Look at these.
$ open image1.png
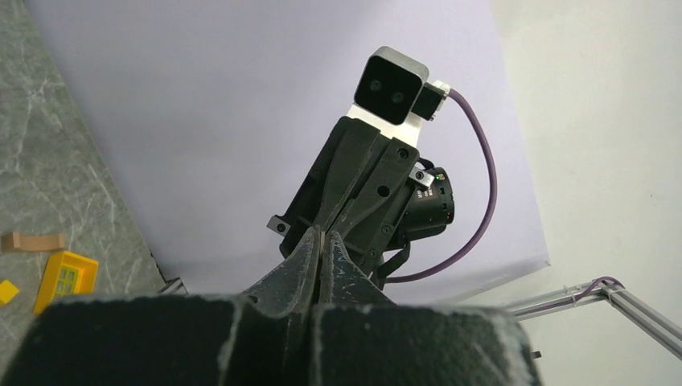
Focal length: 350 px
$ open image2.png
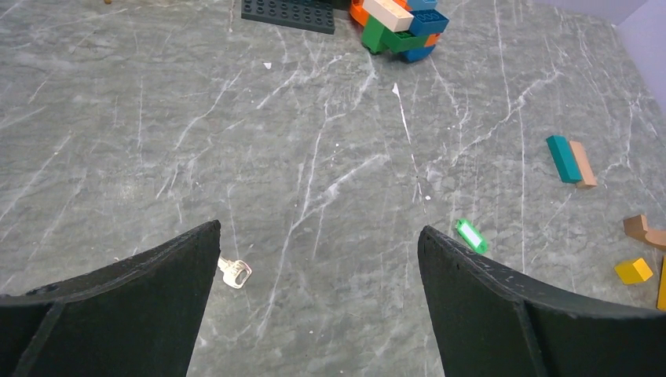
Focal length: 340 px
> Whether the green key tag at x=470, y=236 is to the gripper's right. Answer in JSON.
{"value": true}
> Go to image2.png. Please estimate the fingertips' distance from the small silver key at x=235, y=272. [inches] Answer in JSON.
{"value_in": 7.7}
